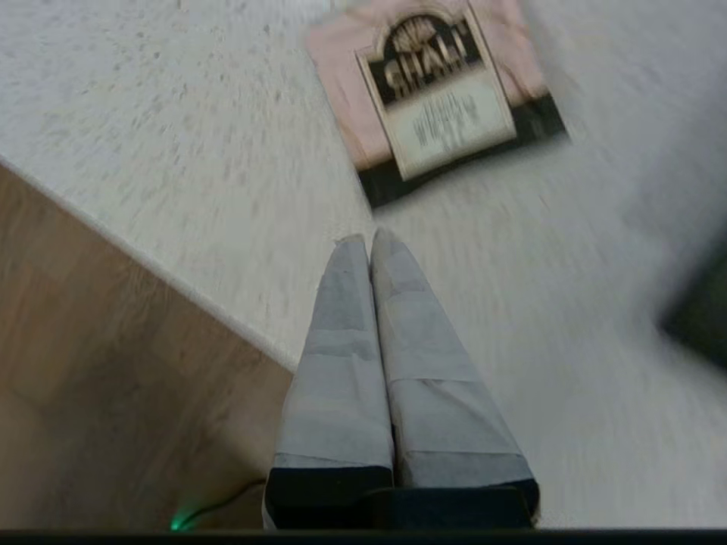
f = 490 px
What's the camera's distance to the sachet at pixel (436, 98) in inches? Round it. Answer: approx. 9 inches
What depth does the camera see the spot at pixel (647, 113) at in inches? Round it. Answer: approx. 9 inches
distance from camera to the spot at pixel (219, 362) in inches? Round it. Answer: approx. 41 inches
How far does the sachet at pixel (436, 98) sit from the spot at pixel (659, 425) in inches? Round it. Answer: approx. 7 inches
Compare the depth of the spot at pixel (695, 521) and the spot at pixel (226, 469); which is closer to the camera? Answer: the spot at pixel (695, 521)
